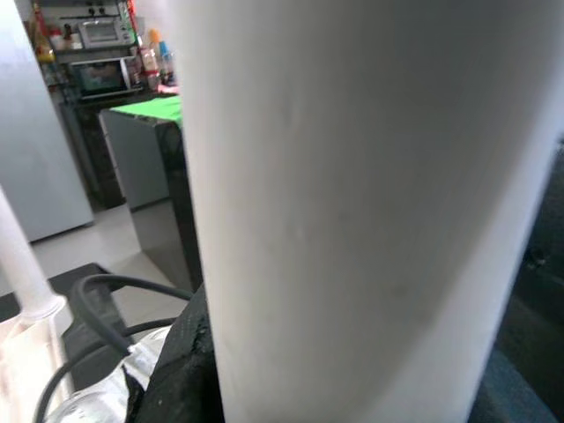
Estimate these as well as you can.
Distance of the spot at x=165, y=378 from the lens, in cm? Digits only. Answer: 6.3
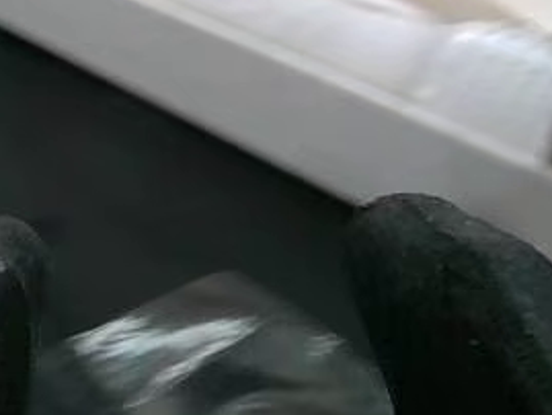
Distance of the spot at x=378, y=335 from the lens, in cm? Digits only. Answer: 9.7
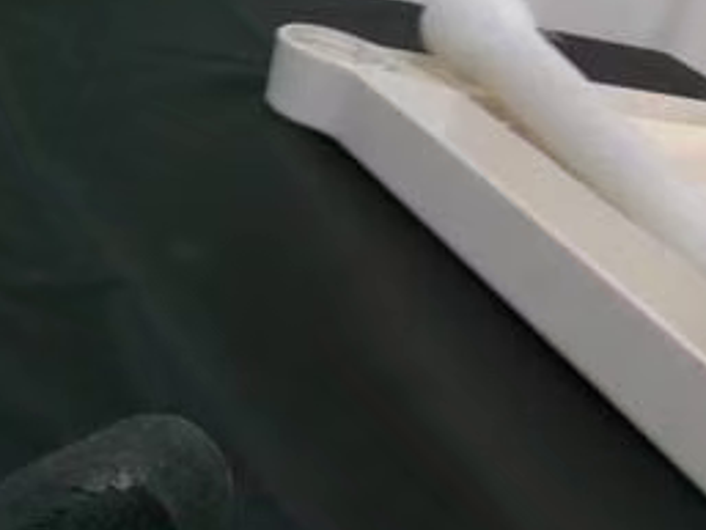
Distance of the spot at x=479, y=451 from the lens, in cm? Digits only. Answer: 31.1
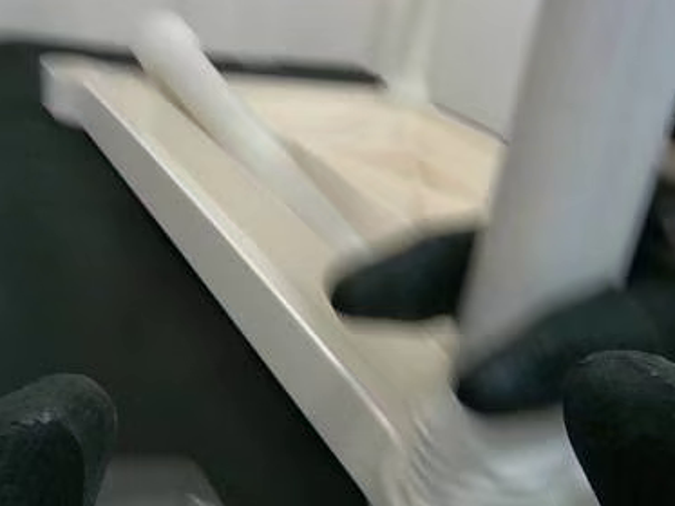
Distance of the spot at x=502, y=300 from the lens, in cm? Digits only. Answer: 20.1
